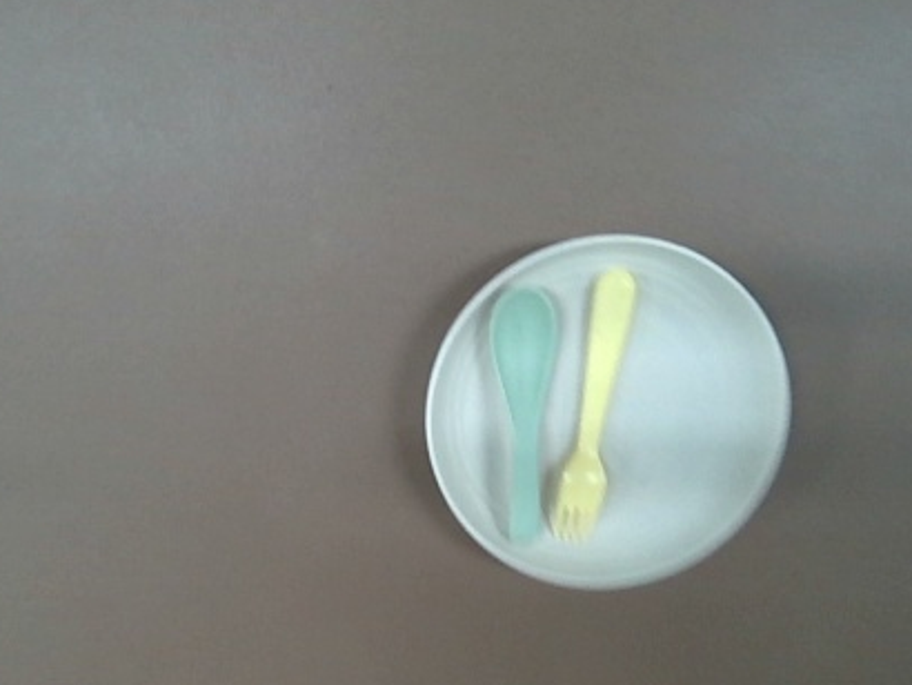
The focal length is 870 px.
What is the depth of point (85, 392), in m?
0.497
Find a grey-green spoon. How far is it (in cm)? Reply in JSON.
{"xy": [523, 314], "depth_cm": 46.6}
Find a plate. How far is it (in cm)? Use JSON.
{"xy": [697, 425], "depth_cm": 49.3}
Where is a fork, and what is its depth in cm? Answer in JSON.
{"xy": [612, 294], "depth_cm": 46.9}
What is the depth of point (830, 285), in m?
0.476
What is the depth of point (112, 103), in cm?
45.6
